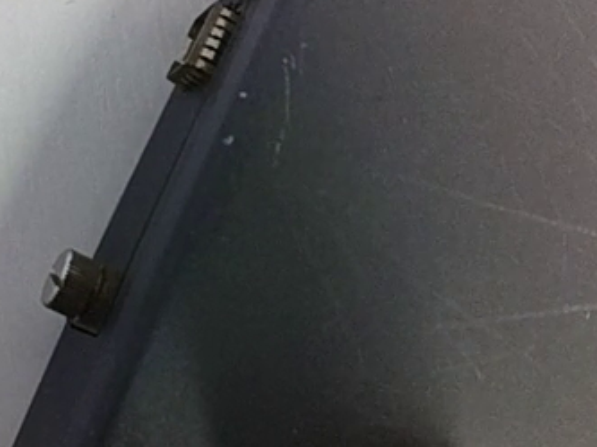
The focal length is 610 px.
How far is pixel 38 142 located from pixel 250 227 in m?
0.051

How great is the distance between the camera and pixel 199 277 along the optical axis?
7.7 cm

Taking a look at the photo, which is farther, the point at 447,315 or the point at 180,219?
the point at 447,315

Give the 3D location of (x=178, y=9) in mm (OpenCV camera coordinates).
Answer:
(-25, -46, 124)

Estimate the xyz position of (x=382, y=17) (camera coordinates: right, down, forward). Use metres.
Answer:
(0.015, -0.034, 0.098)

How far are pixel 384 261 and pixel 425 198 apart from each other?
0.55 inches

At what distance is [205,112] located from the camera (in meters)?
0.091

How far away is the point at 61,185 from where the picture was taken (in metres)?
0.108

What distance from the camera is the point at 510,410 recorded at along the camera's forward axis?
11.2cm

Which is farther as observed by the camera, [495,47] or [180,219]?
[495,47]

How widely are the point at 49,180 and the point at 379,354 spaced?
0.067 metres

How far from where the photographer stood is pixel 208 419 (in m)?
0.078

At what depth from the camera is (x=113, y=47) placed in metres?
0.116

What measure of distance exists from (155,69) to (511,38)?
0.075 m

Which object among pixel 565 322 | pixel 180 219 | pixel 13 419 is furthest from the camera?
pixel 565 322

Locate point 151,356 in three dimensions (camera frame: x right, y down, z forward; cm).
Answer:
(-1.8, 1.7, 7.4)

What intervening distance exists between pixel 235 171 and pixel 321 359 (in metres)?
0.030

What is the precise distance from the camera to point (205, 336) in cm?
7.8

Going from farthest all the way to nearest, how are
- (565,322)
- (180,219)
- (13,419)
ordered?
(565,322) → (13,419) → (180,219)

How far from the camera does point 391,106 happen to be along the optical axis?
3.85 inches

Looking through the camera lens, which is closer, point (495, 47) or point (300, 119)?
point (300, 119)

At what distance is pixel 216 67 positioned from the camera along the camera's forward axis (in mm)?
101

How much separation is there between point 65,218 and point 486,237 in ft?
0.256
